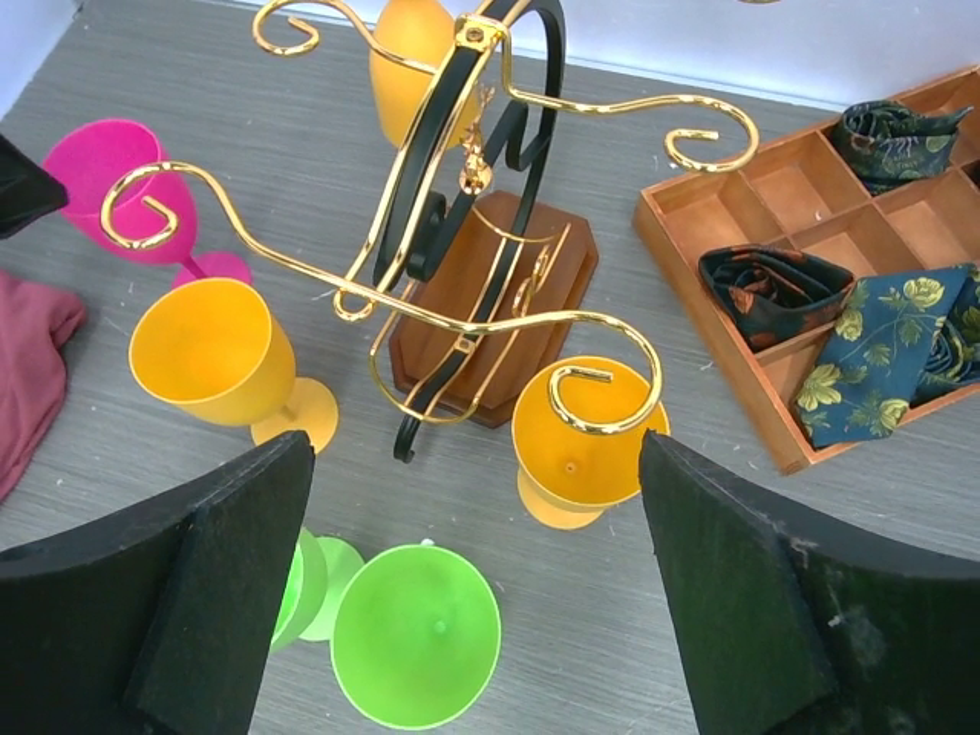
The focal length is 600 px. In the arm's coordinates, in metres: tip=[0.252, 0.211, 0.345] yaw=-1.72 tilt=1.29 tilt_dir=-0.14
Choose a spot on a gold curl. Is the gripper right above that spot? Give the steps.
Gold curl: at (567, 371)
Where the gripper would land: (506, 573)
Gap right in the image ≈ 0.039 m
Gap up in the image ≈ 0.089 m
Image right, in the arm's axes = (cos(yaw), sin(yaw)) = (cos(-1.72), sin(-1.72)) = (-0.149, -0.989)
Image up, in the arm's axes = (-sin(yaw), cos(yaw)) = (0.989, -0.149)
Move = gap right × image right + gap up × image up = 0.039 × (-0.149, -0.989) + 0.089 × (0.989, -0.149) = (0.082, -0.052) m
New position = tip + move = (0.252, 0.211) + (0.082, -0.052) = (0.334, 0.159) m
Length of the move = √(0.082² + (-0.052)²) = 0.097 m
Lined up (within 0.02 m)? 0.097 ≥ 0.02, so no
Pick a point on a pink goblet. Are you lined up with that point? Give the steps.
Pink goblet: at (94, 156)
Where the gripper would land: (506, 573)
Gap right in the image ≈ -0.284 m
Gap up in the image ≈ 0.271 m
Image right, in the arm's axes = (cos(yaw), sin(yaw)) = (cos(-1.72), sin(-1.72)) = (-0.149, -0.989)
Image up, in the arm's axes = (-sin(yaw), cos(yaw)) = (0.989, -0.149)
Move = gap right × image right + gap up × image up = -0.284 × (-0.149, -0.989) + 0.271 × (0.989, -0.149) = (0.310, 0.240) m
New position = tip + move = (0.252, 0.211) + (0.310, 0.240) = (0.562, 0.451) m
Length of the move = √(0.310² + 0.240²) = 0.392 m
Lined up (within 0.02 m)? 0.392 ≥ 0.02, so no
